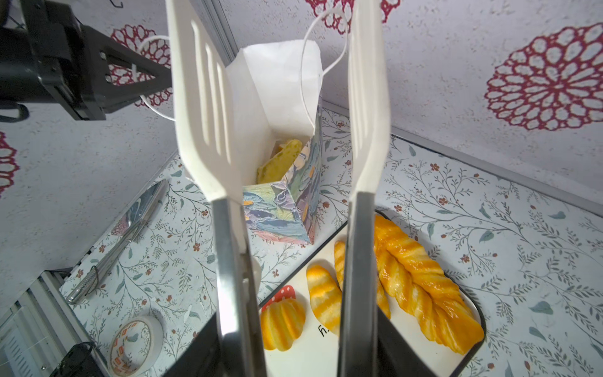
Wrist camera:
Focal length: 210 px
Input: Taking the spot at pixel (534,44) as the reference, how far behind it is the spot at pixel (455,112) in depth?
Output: 135 mm
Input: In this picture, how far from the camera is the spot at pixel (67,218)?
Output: 514 mm
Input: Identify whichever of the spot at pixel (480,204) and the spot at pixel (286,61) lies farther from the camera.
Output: the spot at pixel (480,204)
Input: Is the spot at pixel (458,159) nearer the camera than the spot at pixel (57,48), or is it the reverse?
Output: the spot at pixel (57,48)
